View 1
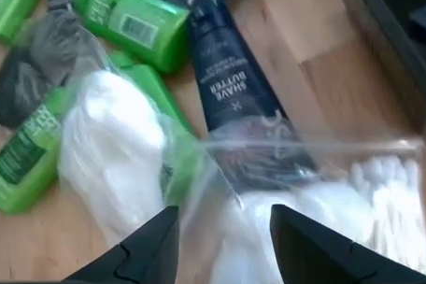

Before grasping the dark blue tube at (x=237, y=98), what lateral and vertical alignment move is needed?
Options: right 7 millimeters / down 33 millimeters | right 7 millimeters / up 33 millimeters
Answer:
right 7 millimeters / up 33 millimeters
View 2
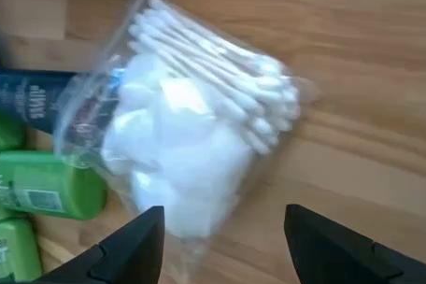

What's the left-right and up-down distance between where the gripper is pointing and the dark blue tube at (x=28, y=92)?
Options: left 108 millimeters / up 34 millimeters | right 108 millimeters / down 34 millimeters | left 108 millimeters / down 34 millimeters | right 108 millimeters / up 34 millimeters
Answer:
left 108 millimeters / up 34 millimeters
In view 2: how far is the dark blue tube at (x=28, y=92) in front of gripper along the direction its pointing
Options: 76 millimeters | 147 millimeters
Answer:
76 millimeters
